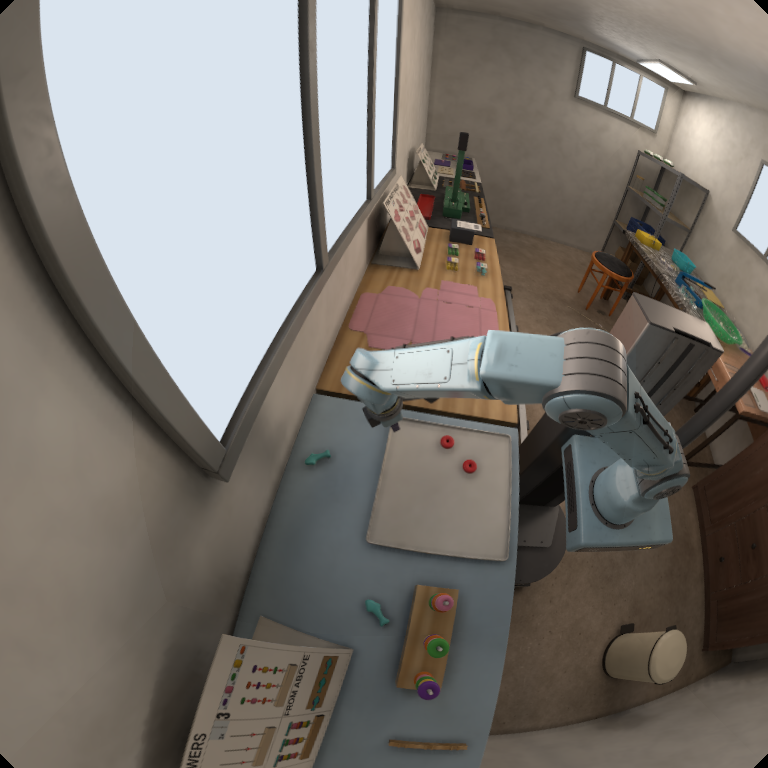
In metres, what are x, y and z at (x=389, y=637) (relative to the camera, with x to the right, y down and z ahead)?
(0.010, 0.481, 0.477)

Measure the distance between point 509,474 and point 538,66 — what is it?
11.962ft

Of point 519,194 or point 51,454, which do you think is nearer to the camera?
point 51,454

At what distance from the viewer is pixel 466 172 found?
220.9 cm

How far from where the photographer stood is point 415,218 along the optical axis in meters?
1.292

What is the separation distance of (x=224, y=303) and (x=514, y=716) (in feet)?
5.800

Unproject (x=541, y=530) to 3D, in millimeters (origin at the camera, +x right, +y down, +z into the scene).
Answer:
(632, 588, 1091)

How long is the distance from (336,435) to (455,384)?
1.451ft

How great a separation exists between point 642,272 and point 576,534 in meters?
3.446

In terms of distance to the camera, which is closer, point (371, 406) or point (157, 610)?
point (157, 610)

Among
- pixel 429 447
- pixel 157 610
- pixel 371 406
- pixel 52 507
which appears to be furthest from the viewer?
pixel 429 447

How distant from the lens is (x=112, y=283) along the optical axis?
0.173 metres

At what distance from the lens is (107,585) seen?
19.3 cm

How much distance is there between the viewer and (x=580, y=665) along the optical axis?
879 mm

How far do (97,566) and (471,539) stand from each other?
25.03 inches

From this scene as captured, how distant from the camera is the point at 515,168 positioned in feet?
8.923

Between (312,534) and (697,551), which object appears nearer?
(312,534)

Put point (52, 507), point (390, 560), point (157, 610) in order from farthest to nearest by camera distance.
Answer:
point (390, 560) → point (157, 610) → point (52, 507)

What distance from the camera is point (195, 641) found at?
33.5 cm

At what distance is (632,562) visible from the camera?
116.7 centimetres

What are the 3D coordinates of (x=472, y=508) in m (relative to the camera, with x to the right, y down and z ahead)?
(0.191, 0.269, 0.642)

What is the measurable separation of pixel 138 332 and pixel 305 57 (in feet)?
1.595

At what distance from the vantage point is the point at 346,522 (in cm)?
62.3
